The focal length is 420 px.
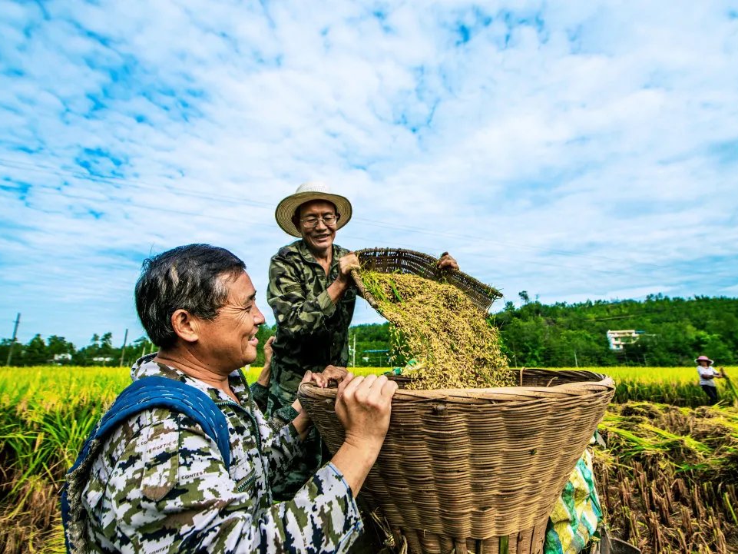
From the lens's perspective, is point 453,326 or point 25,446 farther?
point 25,446

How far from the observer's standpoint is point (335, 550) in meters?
0.97

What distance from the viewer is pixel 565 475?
1338 millimetres

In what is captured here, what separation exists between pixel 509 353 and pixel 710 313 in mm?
36852

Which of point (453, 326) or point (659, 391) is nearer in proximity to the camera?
point (453, 326)

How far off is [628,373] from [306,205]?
1379cm

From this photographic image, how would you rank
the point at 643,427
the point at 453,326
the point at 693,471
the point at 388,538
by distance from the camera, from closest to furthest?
the point at 388,538 < the point at 453,326 < the point at 693,471 < the point at 643,427

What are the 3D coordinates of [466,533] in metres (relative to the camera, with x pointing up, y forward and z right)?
(-0.76, 1.24, 0.29)

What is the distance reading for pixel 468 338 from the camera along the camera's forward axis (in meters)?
2.26

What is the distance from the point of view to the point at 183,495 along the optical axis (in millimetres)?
890

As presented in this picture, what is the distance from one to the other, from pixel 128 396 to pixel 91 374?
782 centimetres

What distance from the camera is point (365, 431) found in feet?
3.59

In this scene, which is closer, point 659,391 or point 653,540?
point 653,540

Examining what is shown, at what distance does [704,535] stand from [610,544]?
3.38 feet

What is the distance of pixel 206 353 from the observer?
1333mm

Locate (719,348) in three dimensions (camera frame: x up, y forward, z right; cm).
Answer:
(-430, 2460, 2101)

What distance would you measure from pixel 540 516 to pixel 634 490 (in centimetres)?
299

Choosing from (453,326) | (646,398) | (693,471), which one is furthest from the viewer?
(646,398)

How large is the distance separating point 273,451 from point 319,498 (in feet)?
2.30

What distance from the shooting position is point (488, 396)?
105 centimetres

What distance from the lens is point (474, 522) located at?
1.23 metres

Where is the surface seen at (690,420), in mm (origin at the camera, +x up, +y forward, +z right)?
(-1547, 4422, 3453)

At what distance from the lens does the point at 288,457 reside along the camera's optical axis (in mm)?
1650
